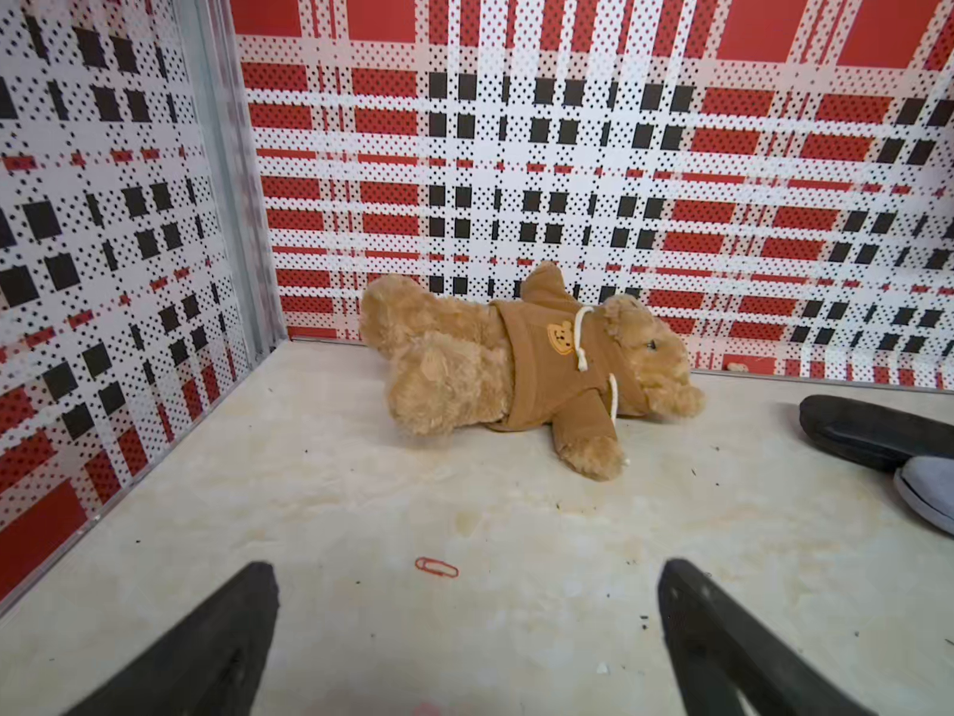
1. Advance the TCP 50 millimetres along its approach direction: would it remain short of the loose paperclip at (436, 567)? Write 1 for yes and 0 for no.
1
2. Is the target, the loose paperclip at (436, 567), left or right of where the fingers are?
Left
